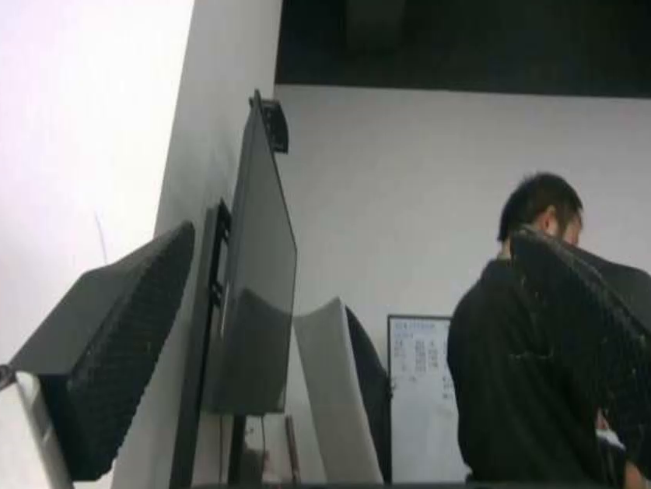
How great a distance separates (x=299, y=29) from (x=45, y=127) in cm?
264.6

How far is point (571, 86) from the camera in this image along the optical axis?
3.106 meters

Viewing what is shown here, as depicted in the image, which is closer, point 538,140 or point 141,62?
point 141,62

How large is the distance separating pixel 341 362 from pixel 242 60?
1.060 m

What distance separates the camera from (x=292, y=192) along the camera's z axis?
3.096m

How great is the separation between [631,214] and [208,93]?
320.0 centimetres

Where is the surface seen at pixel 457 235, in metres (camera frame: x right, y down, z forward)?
(1.022, -0.055, 2.930)

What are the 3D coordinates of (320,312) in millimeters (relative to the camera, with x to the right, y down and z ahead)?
(-22, 229, 1717)

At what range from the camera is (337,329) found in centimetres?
163.6

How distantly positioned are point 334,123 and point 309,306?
1.214m

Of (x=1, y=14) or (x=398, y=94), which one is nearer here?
(x=1, y=14)

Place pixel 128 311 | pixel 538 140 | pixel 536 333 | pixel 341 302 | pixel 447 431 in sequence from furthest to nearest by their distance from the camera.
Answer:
pixel 538 140 → pixel 447 431 → pixel 341 302 → pixel 536 333 → pixel 128 311

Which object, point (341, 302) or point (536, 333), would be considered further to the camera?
point (341, 302)

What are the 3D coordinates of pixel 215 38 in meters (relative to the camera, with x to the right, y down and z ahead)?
(-0.379, -0.530, 1.273)

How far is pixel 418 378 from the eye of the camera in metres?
2.572

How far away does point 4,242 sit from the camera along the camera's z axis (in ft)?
2.933

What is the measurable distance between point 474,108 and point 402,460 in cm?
220.0

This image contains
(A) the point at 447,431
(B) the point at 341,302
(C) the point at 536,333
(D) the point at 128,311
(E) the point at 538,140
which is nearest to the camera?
(D) the point at 128,311

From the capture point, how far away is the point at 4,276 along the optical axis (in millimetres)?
873

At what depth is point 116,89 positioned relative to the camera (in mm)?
1013

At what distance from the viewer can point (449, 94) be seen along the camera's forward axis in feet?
10.707

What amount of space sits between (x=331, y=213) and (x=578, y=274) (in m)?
2.948

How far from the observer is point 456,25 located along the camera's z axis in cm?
317.0
